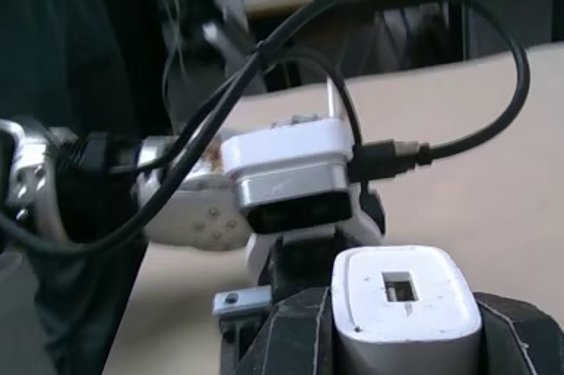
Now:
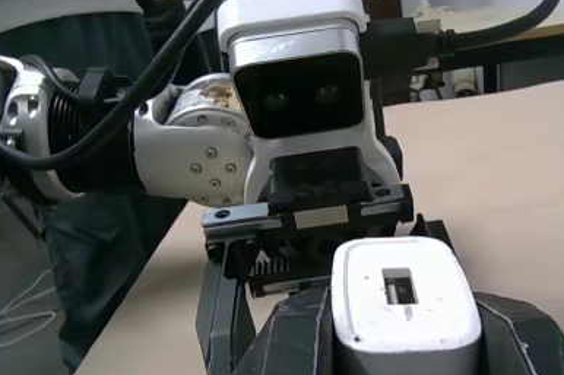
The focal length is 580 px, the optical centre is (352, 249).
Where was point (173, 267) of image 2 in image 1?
[165, 302]
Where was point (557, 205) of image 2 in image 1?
[521, 228]
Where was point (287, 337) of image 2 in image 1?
on the gripper
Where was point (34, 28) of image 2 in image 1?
out of view
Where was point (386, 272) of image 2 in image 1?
moved
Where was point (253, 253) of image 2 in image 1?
hidden
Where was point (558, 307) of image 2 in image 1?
hidden
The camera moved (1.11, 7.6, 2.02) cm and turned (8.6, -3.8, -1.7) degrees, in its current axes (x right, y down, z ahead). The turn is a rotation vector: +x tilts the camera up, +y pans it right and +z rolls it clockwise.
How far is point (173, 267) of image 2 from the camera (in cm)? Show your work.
Same point in image 1: (165, 302)
Lens distortion: small
Without the rotation = (165, 302) rotated by (-8.6, 3.8, 1.7) degrees = (200, 385)
Parallax in y = 385 − 267 = 118 px
Pixels from centre = 385 − 249 = 136 px
Depth = (focal length × move down − pixels from centre × move ahead) ÷ parallax = (580 × 7.6 − 136 × 2.02) ÷ 118 = (4408 − 274.72) ÷ 118 = 4133.28 ÷ 118 = 35.0 cm
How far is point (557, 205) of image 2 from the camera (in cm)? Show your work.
Same point in image 1: (521, 228)
Lens distortion: small
Without the rotation = (521, 228) rotated by (-8.6, 3.8, 1.7) degrees = (564, 322)
Parallax in y = 322 − 205 = 117 px
Pixels from centre = 322 − 249 = 73 px
Depth = (focal length × move down − pixels from centre × move ahead) ÷ parallax = (580 × 7.6 − 73 × 2.02) ÷ 117 = (4408 − 147.46) ÷ 117 = 4260.54 ÷ 117 = 36.4 cm
